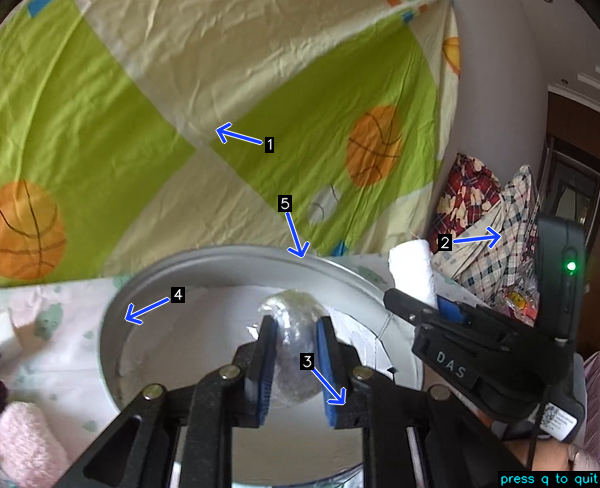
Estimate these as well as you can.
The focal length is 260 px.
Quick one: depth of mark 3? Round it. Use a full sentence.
Along the camera's viewing axis, mark 3 is 7 cm out.
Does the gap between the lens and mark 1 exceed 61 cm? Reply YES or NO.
NO.
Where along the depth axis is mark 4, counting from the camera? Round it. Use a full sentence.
The photo places mark 4 at a depth of 19 cm.
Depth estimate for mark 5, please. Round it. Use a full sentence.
In this image, the depth of mark 5 is roughly 32 cm.
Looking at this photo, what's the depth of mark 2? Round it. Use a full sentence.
The depth of mark 2 is 61 cm.
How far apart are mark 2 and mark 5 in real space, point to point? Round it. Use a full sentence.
The estimated distance from mark 5 to mark 2 is 68 cm.
